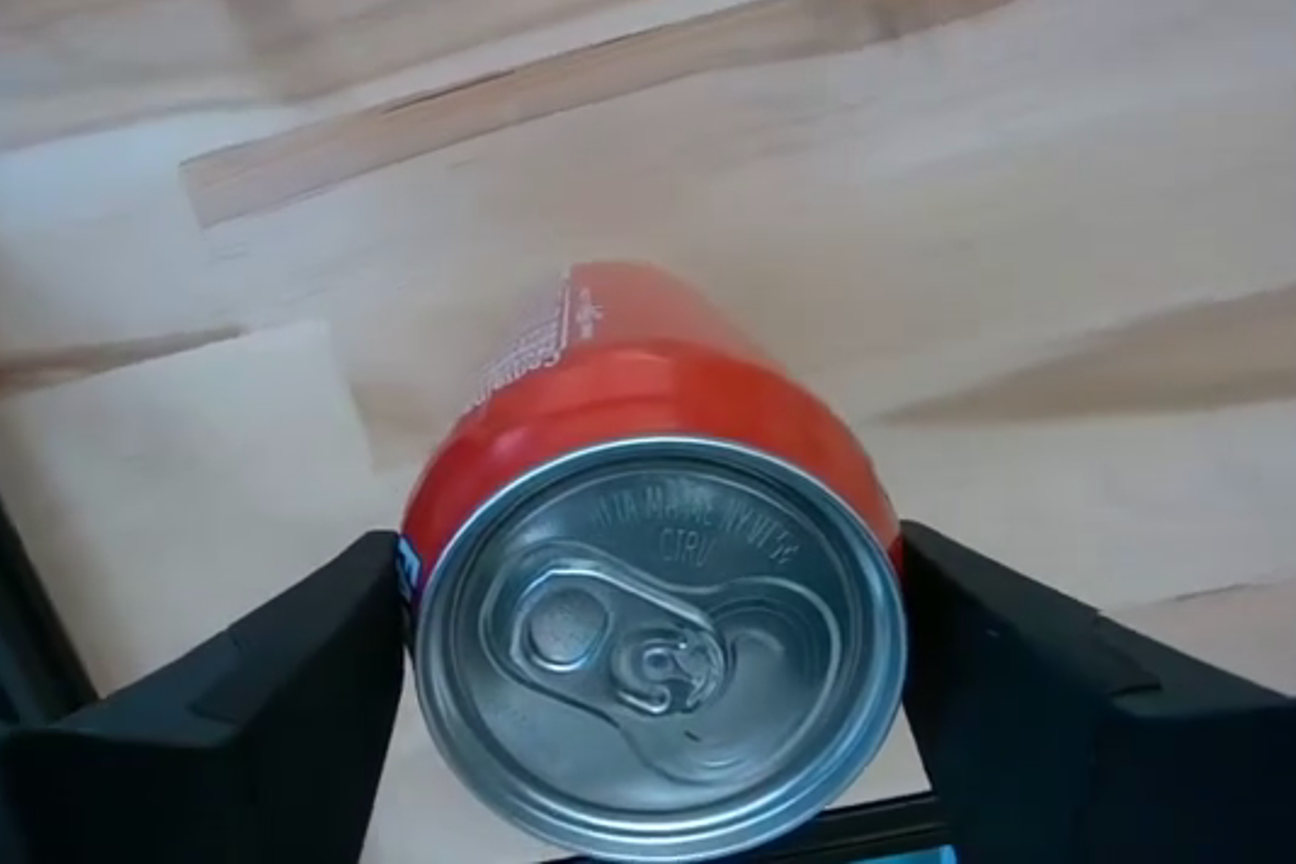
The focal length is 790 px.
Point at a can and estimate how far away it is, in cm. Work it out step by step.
Position in the image: (646, 556)
Edges: (455, 430), (855, 777)
Apparent size = sqrt((855 - 455)**2 + (777 - 430)**2) = 530 px
Real size ~ 6.2 cm
Distance = focal length * real size / apparent size = 790 * 6.2 / 530 = 9.2 cm
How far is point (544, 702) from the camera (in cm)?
9.2
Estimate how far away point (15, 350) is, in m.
0.202
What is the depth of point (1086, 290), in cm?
18.9
